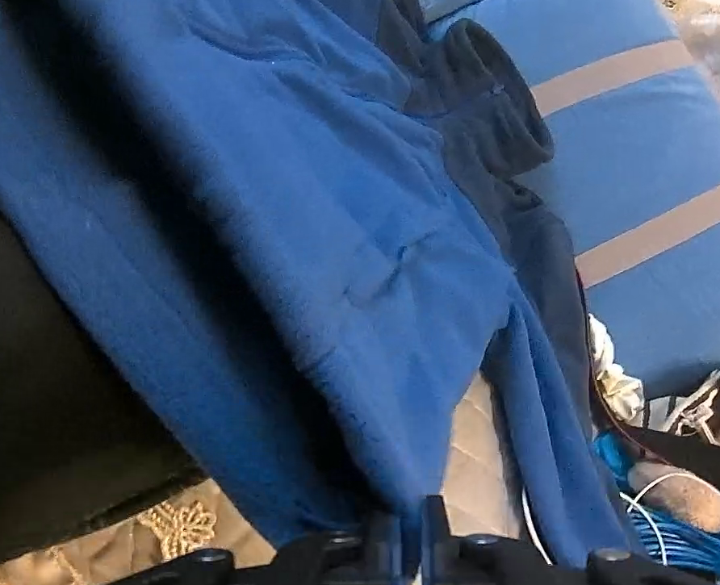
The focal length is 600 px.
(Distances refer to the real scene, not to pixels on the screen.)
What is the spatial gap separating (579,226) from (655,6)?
0.36 m

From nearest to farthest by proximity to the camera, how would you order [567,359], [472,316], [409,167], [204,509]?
[204,509]
[472,316]
[409,167]
[567,359]

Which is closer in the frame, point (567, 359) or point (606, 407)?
point (567, 359)

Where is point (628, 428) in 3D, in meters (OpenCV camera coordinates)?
(0.313, 0.153, 0.637)

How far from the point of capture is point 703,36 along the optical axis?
755 millimetres

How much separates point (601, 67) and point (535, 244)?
0.984 ft

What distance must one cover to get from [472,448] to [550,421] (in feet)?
0.38

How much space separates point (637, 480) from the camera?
58.8 cm

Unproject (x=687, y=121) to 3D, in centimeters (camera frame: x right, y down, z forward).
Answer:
(41.8, -23.7, 67.8)

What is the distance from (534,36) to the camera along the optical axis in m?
0.73

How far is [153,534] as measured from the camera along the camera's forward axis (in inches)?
11.42

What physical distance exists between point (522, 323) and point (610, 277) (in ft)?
0.90

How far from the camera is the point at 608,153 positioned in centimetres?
69.8

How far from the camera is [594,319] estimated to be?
0.69 meters

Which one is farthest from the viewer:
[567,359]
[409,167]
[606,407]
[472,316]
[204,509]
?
[606,407]

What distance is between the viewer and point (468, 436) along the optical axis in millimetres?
420

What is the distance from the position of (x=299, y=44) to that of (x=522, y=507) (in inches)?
15.64

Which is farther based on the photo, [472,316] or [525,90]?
[525,90]

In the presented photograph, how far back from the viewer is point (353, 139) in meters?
0.42

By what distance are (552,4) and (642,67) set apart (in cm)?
14.9

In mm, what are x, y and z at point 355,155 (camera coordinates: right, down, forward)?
(-4, -97, 415)

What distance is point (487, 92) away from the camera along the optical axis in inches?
26.51
